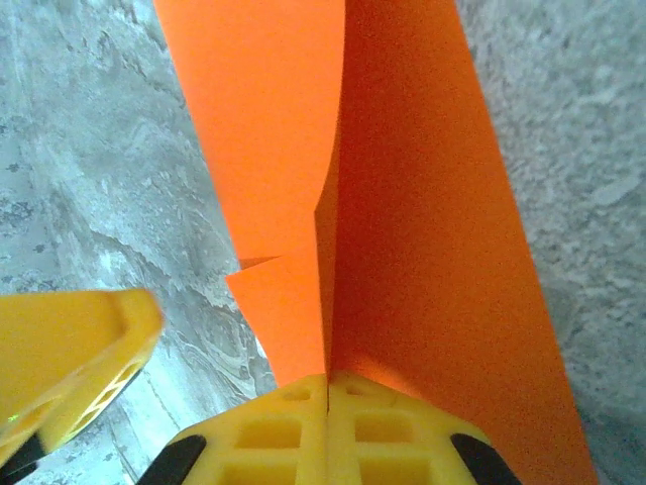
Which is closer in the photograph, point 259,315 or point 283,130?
point 283,130

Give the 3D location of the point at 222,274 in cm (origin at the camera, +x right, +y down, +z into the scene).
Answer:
(-4.0, 1.2, 15.6)

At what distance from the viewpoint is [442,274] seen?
7.6 centimetres

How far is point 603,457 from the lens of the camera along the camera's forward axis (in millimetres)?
66

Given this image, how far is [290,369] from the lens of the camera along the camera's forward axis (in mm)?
131

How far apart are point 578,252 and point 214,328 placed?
0.153 metres

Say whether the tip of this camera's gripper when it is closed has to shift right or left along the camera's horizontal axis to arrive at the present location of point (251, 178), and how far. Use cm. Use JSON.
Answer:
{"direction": "left", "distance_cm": 2.3}

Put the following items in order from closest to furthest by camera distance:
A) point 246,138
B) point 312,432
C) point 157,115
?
point 312,432 → point 246,138 → point 157,115

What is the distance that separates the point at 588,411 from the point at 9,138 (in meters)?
0.684

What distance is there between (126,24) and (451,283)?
167 millimetres

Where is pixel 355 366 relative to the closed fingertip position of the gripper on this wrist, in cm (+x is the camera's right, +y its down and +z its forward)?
(0.7, -0.4, 0.6)

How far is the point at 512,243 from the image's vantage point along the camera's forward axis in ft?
0.218

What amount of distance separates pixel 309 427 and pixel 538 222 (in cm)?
5.1

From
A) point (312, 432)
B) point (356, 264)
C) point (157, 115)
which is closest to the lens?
point (312, 432)

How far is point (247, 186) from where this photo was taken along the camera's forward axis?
0.122 m

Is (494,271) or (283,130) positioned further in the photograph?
(283,130)

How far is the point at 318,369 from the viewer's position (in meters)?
0.120

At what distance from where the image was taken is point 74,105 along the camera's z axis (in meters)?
0.256

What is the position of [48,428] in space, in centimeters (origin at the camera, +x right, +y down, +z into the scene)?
(-9.4, 6.3, 13.3)

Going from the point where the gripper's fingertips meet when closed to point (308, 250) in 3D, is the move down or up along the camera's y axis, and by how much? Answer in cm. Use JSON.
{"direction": "up", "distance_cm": 3.3}

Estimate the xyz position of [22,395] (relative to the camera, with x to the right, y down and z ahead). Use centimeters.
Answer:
(-6.9, 3.5, 9.0)

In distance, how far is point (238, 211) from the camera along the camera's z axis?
130mm

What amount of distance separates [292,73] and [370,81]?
0.027 metres

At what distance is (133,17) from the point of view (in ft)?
0.504

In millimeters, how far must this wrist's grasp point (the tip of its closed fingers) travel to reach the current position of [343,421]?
26

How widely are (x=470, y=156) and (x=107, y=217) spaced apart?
265 millimetres

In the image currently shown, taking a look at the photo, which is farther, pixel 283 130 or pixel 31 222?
pixel 31 222
